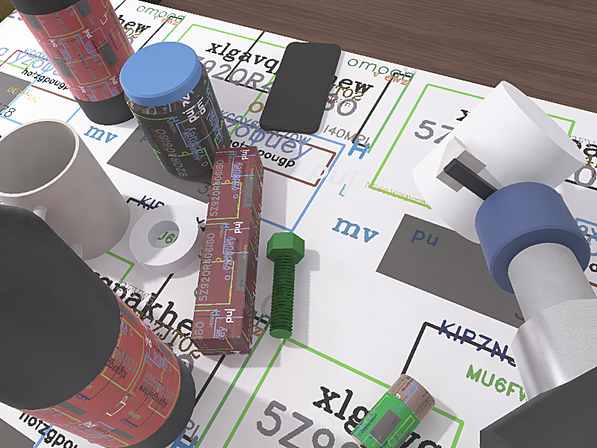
Input: Depth of the phone at column 301, row 88 from the viewer? I need it in cm. Roughly is fine. Answer in JSON.
Output: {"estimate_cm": 63}
Input: Depth of the mug at column 69, row 196 from the viewer? I need it in cm. Roughly is fine. Answer in JSON.
Output: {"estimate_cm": 47}
Input: Depth of the box at column 230, row 254 from the viewer? I need it in cm. Roughly is fine. Answer in JSON.
Output: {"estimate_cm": 48}
Input: Depth of the jar at column 175, row 107 from the viewer? I need it in cm. Roughly is fine. Answer in JSON.
Output: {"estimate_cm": 50}
Input: Depth of pixel column 286, row 325 from the viewer? I need it in cm. Roughly is fine. Answer in JSON.
Output: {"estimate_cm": 46}
Input: Depth of pixel column 274, row 290 from the viewer? I need it in cm. Roughly is fine. Answer in JSON.
Output: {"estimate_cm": 47}
Input: Pixel column 99, row 168 is how far from the camera? I need it in cm. Roughly is fine. Answer in JSON.
Output: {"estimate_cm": 51}
